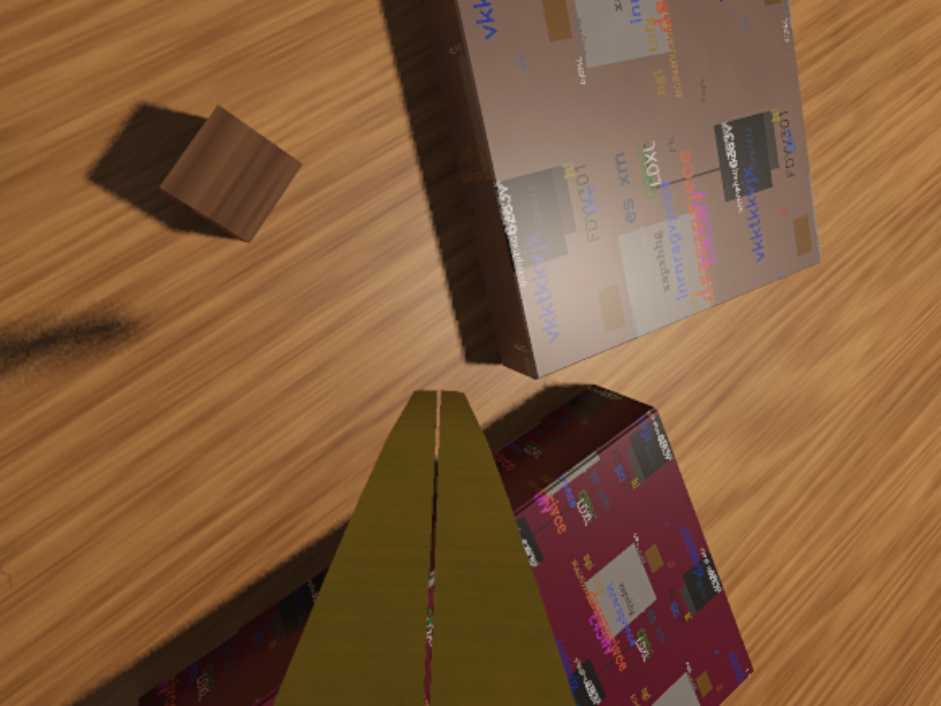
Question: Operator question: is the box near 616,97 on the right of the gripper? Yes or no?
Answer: yes

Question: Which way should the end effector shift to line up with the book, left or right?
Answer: right

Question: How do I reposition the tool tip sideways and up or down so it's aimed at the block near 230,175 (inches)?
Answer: left: 2 inches, then up: 1 inch

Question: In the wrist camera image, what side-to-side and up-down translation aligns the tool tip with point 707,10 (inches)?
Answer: right: 4 inches, then up: 3 inches

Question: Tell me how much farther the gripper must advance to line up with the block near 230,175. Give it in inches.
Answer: 2 inches

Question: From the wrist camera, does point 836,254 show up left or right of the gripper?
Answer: right

